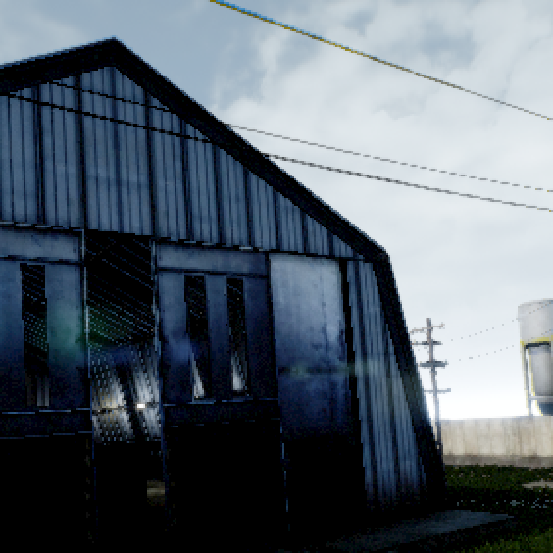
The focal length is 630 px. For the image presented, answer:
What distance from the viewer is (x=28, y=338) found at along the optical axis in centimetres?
5673

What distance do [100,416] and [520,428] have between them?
35630 millimetres

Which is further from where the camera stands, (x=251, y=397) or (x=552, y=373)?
(x=552, y=373)

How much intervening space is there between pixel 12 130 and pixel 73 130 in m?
1.87

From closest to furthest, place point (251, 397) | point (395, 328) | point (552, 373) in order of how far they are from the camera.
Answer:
point (251, 397)
point (395, 328)
point (552, 373)

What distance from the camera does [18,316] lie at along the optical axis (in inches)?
693

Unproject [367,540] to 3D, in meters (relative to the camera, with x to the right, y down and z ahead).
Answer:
(3.12, 9.11, 20.67)

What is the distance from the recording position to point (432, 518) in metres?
23.9

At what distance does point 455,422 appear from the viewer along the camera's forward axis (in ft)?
162

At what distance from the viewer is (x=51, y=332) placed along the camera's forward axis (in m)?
18.0

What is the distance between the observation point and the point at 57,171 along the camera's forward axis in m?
19.5

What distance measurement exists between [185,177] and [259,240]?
11.5 feet

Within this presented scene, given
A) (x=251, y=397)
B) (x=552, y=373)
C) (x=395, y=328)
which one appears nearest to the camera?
(x=251, y=397)

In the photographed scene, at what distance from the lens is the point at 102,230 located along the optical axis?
19.9 meters

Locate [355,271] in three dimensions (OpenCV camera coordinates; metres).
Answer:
(3.19, -0.06, 26.02)

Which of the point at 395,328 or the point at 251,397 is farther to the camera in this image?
the point at 395,328

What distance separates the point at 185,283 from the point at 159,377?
10.9 ft

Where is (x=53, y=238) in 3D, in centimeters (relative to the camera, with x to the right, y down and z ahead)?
(-667, -105, 1878)

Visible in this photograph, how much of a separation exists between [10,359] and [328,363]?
463 inches

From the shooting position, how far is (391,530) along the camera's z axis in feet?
72.5

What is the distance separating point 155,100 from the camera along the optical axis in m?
22.2

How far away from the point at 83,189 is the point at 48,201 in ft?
4.02
